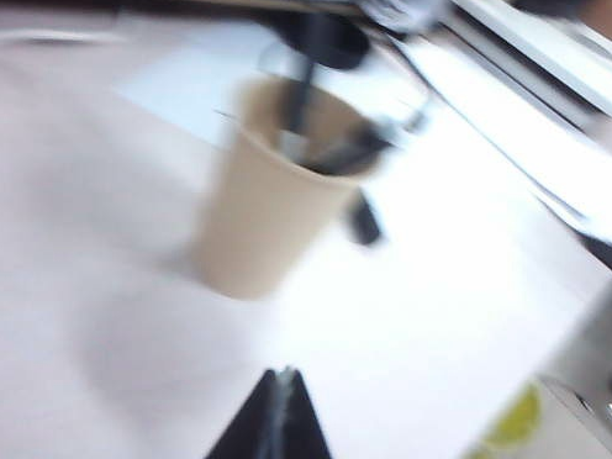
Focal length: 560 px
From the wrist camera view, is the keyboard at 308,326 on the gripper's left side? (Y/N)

There isn't a keyboard in this view.

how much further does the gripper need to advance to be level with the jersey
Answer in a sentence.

I don't see the jersey anywhere in the frame.

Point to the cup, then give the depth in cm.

267,200, 23.1 centimeters

